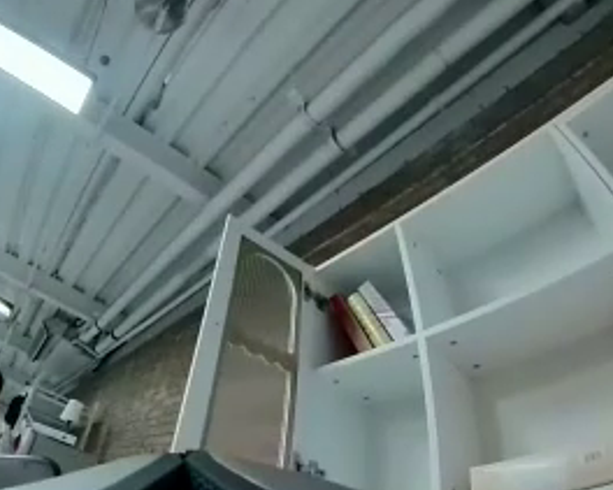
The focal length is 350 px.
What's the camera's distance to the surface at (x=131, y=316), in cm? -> Roughly 243.5 cm.
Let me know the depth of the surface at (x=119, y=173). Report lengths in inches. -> I'd estimate 79.0 in.
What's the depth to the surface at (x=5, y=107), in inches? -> The camera is 62.1 in from the surface at (x=5, y=107).
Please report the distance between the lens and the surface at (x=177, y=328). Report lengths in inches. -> Maybe 95.8 in.
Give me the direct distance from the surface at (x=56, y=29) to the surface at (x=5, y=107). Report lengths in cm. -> About 68.3 cm.
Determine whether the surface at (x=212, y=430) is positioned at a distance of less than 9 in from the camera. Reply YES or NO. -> NO
